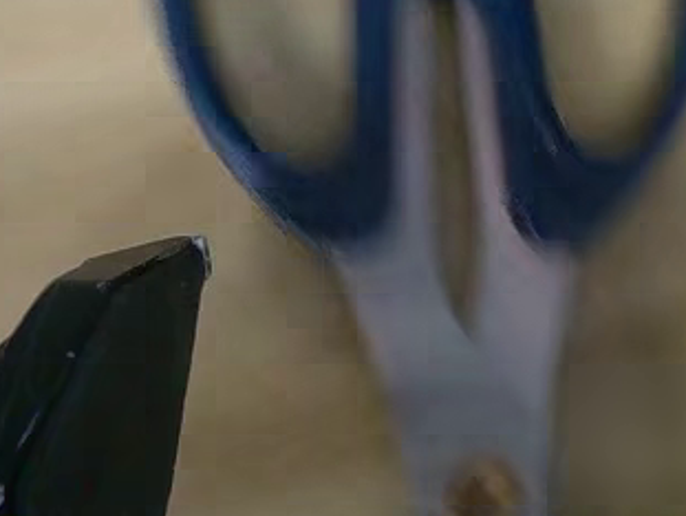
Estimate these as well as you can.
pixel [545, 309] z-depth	12 centimetres
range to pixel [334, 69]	12 centimetres
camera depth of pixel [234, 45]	12 centimetres
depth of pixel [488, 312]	12 centimetres
